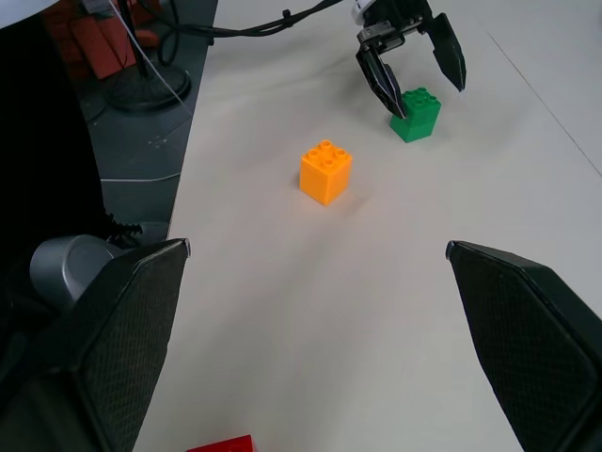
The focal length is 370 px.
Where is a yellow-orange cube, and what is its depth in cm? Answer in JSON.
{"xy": [324, 171], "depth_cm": 28.9}
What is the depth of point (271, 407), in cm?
21.1
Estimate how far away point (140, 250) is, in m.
0.082
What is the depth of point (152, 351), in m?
0.076
